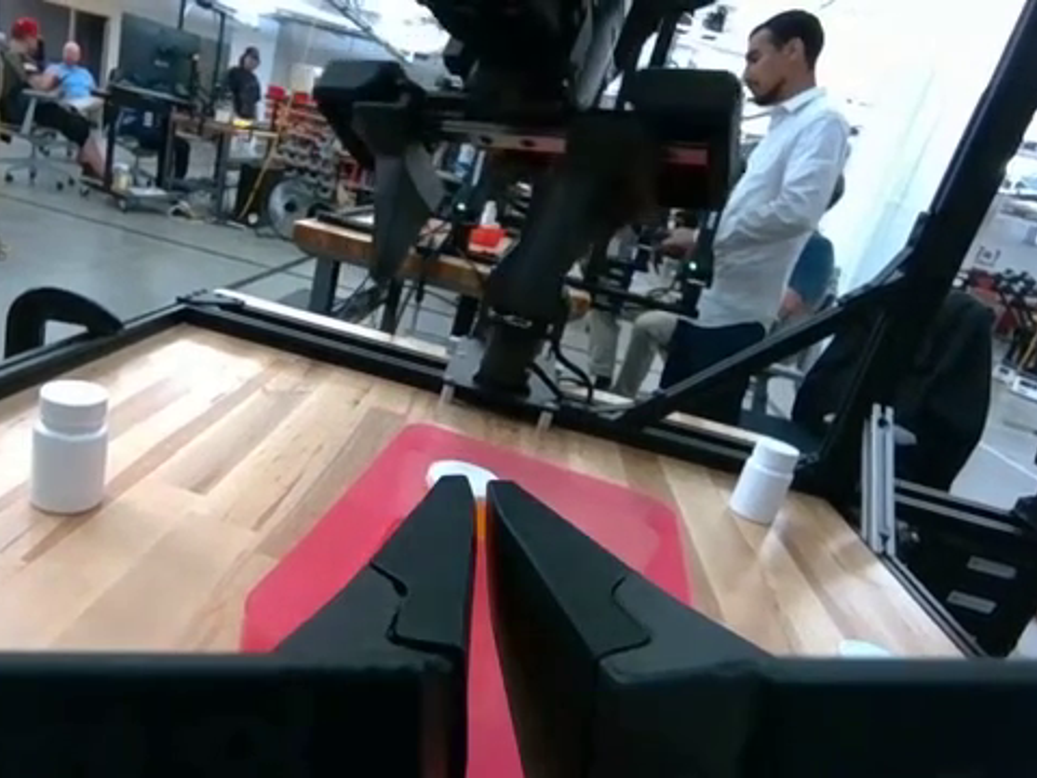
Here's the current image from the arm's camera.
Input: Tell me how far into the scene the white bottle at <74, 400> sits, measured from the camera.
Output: About 39 cm
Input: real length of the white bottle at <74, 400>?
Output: About 8 cm
